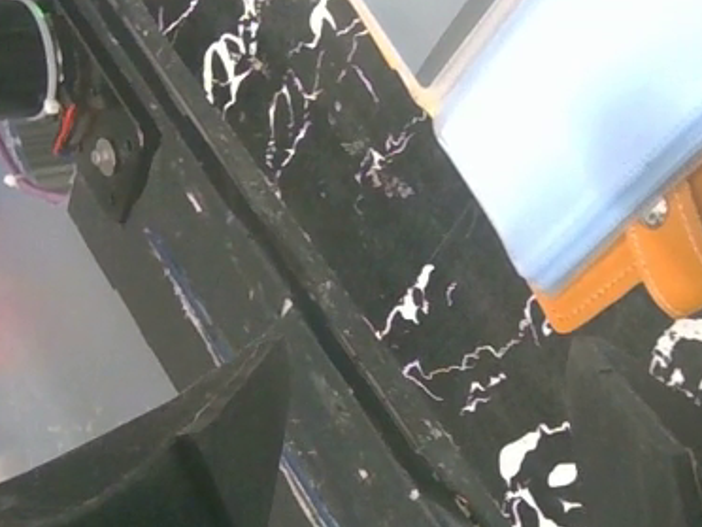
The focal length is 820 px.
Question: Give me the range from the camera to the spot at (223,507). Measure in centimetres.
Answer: 10.5 cm

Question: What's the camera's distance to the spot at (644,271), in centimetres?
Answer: 19.2 cm

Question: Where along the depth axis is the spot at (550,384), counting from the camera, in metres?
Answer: 0.252 m

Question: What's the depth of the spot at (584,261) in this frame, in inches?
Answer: 8.3 in

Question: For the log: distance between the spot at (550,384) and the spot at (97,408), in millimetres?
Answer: 369 mm

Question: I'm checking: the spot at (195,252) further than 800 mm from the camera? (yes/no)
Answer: no

